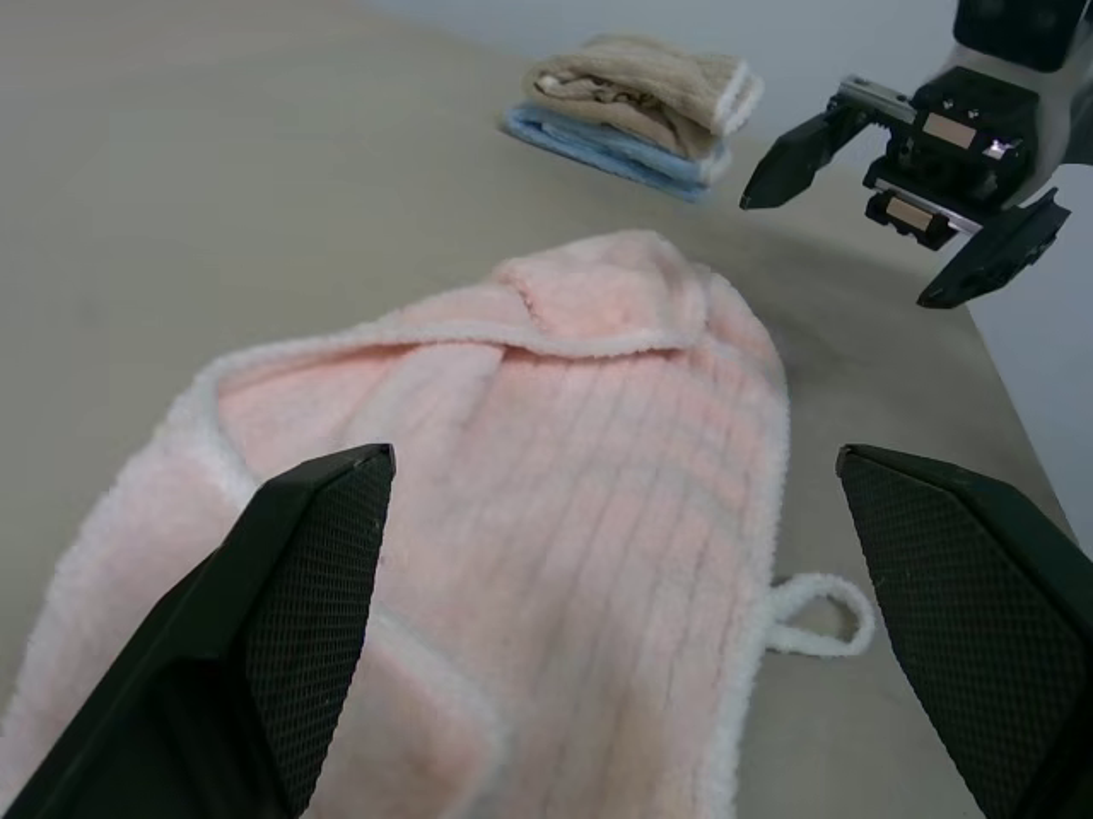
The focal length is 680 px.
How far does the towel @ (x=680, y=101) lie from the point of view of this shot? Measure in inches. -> 17.6 in
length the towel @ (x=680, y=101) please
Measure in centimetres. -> 13.5 cm
